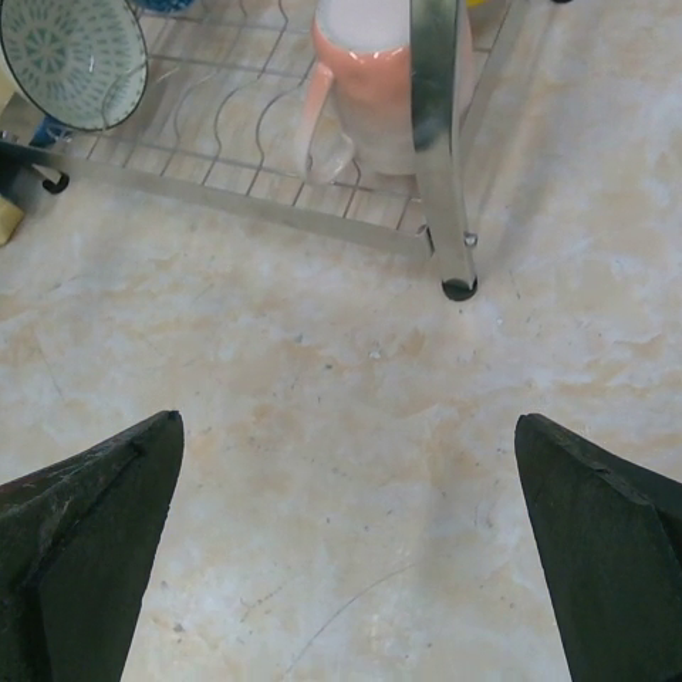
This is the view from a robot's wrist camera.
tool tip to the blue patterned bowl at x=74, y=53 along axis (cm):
37.5
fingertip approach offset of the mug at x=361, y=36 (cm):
21.6
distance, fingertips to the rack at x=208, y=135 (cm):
40.2
